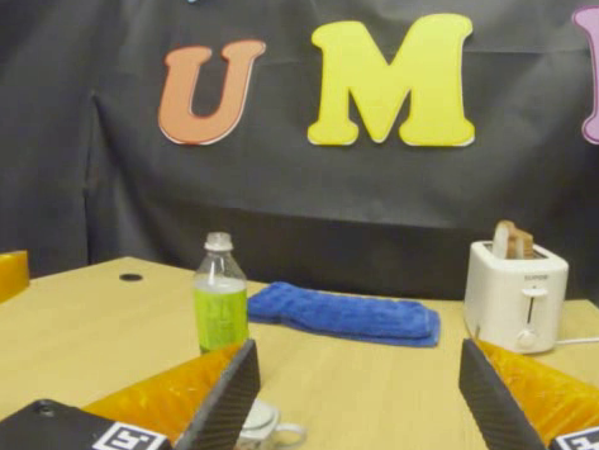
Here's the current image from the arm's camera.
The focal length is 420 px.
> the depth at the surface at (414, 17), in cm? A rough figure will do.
73 cm
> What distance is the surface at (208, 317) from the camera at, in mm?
449 mm
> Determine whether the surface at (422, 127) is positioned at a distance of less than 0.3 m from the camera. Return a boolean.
false
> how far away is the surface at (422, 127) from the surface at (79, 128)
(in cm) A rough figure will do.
105 cm
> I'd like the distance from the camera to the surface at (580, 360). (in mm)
461 mm
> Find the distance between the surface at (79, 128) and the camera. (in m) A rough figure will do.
1.14 m
